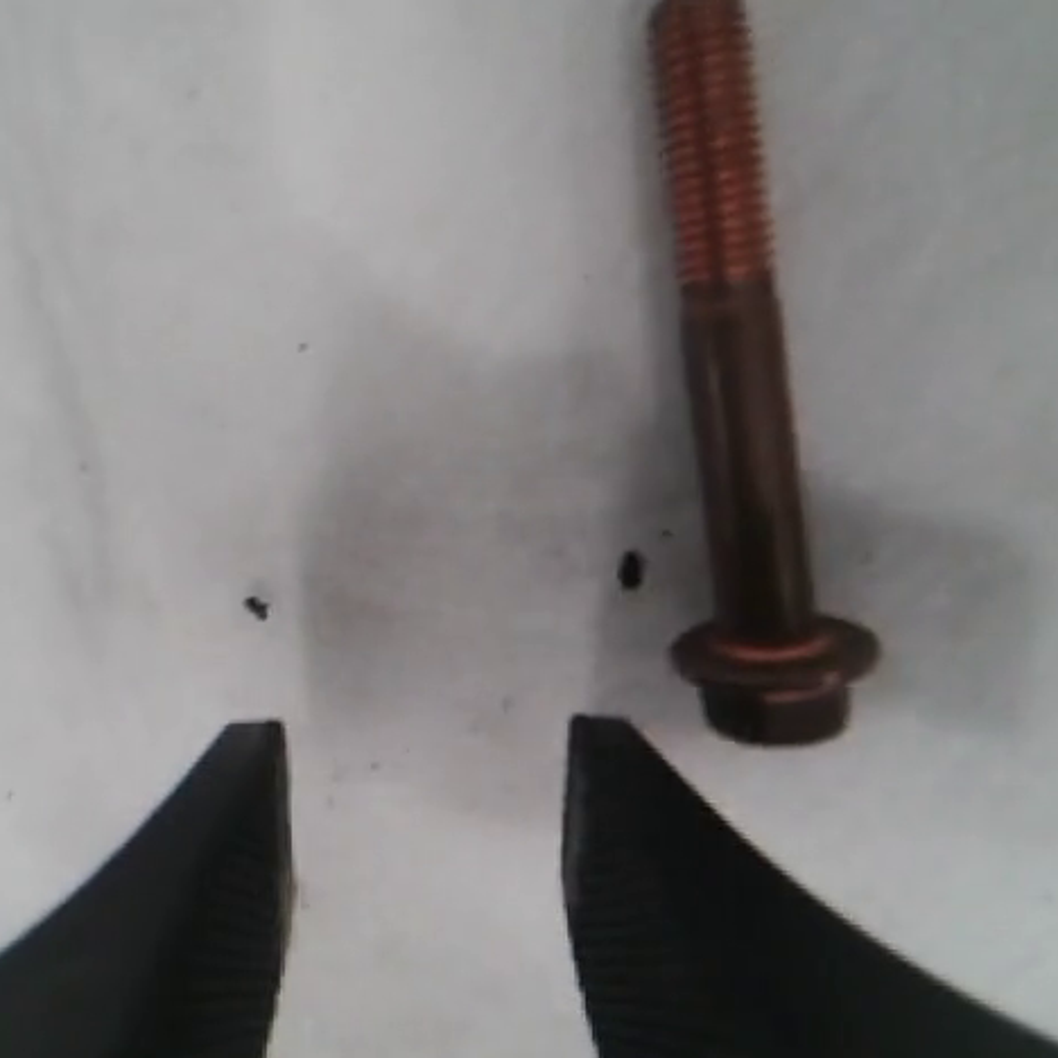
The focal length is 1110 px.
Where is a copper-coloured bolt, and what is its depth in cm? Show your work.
Location: (774, 665)
Edge pixels: (756, 106), (777, 743)
Size in pixels = √((777 - 756)² + (743 - 106)²) = 637 px
True size ≈ 6.9 cm
Distance = focal length · true size / size in pixels = 1110 · 6.9 / 637 = 12.0 cm
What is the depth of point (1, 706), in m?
0.151
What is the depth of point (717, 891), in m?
0.082
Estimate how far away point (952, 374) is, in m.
0.125
